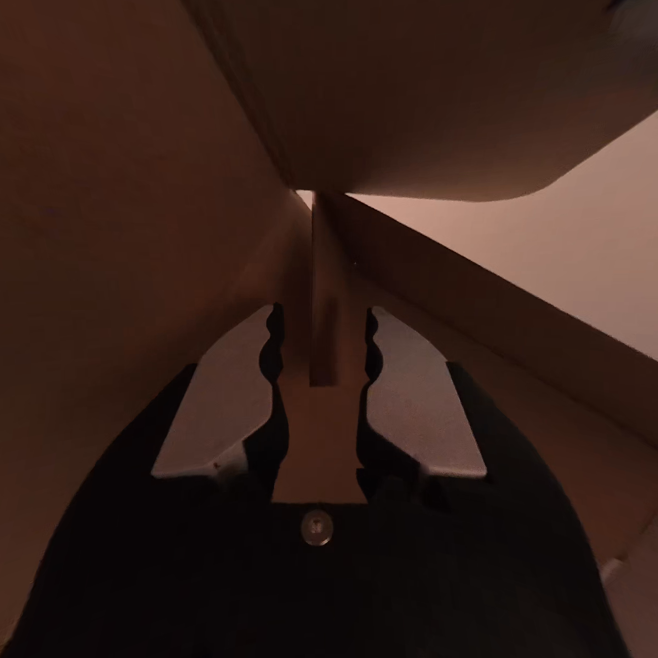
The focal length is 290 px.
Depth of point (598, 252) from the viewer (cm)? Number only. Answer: 18.2
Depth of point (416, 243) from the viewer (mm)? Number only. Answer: 124
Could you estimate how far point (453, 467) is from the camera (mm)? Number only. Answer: 64
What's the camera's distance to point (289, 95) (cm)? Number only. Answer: 7.3
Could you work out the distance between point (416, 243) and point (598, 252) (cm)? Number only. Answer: 14.3
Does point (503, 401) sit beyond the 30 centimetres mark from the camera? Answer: No.
